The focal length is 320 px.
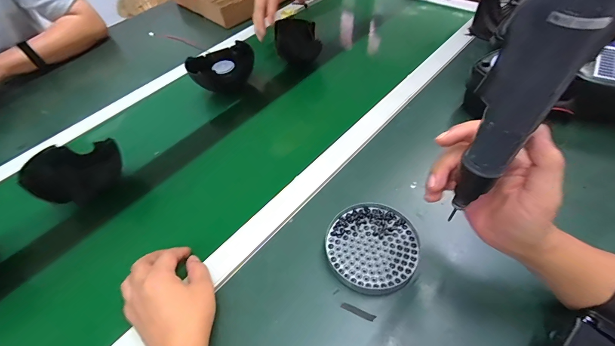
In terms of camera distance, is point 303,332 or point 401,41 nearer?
point 303,332

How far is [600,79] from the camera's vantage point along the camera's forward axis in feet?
1.500

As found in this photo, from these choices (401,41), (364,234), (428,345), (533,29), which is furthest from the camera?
(401,41)

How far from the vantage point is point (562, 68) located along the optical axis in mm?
168

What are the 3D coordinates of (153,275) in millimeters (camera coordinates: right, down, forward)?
(-163, 109, 334)

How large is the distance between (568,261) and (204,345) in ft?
1.137

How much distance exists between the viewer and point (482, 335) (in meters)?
0.334

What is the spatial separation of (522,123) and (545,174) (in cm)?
6.9

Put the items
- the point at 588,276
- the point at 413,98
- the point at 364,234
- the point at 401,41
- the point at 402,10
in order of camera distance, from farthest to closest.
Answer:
1. the point at 401,41
2. the point at 402,10
3. the point at 413,98
4. the point at 364,234
5. the point at 588,276

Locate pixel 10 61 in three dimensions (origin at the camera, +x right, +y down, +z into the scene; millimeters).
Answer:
(-674, -253, 715)

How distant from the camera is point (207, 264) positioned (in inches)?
17.08

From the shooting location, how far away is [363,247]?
39.7 centimetres

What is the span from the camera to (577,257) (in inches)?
10.93

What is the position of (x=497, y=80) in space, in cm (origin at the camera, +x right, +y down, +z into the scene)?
(11.8, -5.8, 19.6)

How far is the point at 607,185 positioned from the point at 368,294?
0.370 meters

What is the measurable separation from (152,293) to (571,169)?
57.0cm

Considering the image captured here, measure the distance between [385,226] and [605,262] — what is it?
21.0 centimetres

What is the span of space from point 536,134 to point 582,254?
0.126 metres

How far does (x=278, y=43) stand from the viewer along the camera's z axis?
0.696 m

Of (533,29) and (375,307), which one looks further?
(375,307)

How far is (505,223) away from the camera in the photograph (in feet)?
0.913

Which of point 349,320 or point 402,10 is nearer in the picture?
point 349,320

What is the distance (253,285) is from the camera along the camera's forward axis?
380 mm
